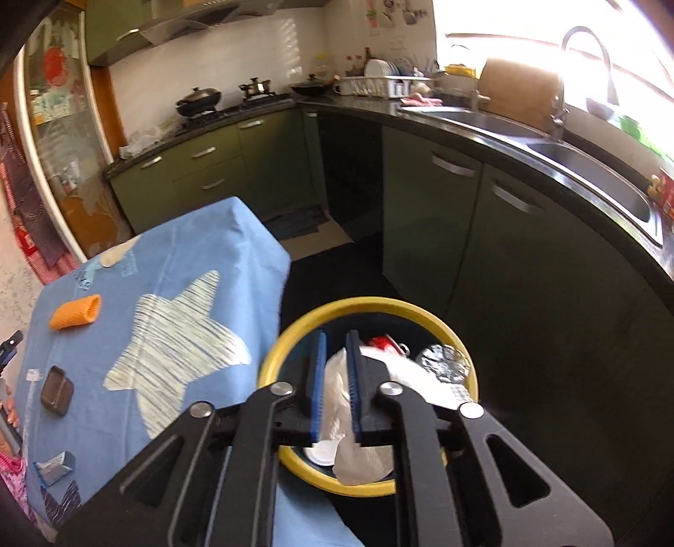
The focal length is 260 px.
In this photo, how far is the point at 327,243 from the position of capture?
1501 mm

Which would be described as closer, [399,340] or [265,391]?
[265,391]

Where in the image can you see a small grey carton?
[55,467]

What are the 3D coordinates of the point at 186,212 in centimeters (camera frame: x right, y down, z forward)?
(-94.9, -40.9, 143.3)

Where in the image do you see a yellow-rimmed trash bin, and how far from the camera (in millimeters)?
(295,333), 301 millimeters

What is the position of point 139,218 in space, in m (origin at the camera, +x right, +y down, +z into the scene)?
(-1.262, -0.374, 1.296)

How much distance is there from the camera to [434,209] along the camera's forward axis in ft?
2.151

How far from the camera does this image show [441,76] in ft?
2.896

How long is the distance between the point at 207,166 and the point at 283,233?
0.656 meters

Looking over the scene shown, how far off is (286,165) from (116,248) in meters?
1.321

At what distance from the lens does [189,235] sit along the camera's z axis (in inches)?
15.36

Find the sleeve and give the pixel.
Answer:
(76,314)

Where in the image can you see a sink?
(548, 147)

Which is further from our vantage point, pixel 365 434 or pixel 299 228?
pixel 299 228

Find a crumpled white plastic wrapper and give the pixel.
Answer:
(337, 391)

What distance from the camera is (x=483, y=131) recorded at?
1.507ft

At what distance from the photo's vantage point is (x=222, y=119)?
1.211 metres

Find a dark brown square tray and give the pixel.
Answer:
(57, 391)

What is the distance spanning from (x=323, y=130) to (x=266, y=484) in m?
1.333

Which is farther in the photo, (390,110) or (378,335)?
(390,110)

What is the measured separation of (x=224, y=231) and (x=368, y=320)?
264mm

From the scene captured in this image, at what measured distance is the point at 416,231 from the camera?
2.557ft

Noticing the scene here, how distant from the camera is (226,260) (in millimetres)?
342
